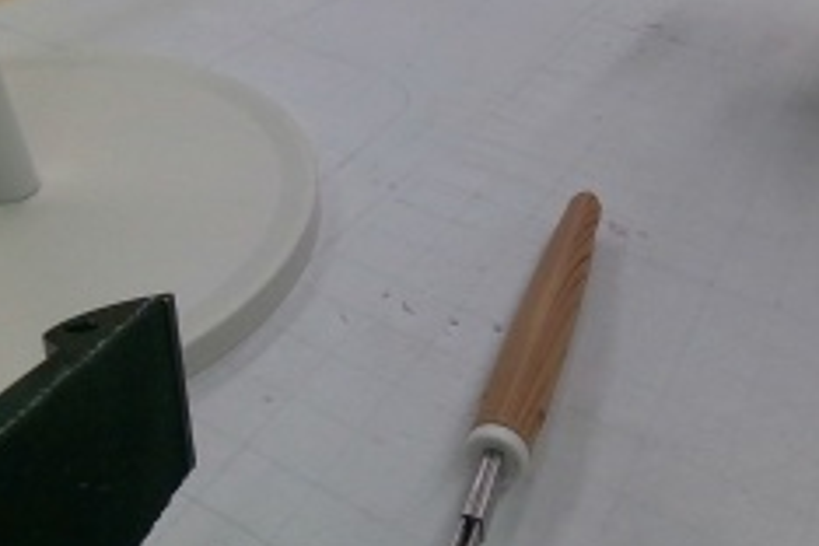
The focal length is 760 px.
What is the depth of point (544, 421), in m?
0.22
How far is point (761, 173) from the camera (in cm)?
33.8
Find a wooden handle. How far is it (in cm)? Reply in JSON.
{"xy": [533, 348], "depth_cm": 21.3}
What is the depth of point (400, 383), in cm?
22.9
